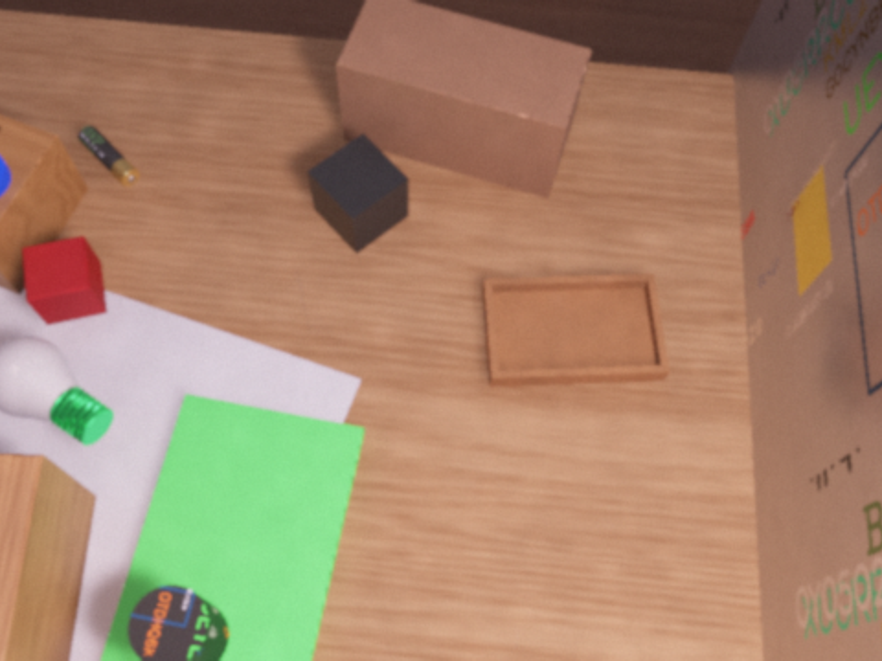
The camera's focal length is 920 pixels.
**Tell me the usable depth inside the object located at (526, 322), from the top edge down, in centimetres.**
1

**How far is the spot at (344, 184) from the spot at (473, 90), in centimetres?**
10

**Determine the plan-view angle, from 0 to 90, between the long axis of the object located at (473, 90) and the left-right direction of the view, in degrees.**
18

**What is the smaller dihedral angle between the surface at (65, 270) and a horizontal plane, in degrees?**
0

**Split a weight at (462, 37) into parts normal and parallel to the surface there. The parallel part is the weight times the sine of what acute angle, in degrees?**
0

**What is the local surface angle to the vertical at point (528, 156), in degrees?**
0

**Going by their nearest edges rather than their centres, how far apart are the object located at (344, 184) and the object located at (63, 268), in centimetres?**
14

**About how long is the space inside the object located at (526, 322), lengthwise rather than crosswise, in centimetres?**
10

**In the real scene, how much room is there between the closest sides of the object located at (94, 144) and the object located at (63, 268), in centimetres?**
6

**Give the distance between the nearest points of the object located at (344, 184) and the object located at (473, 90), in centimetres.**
2

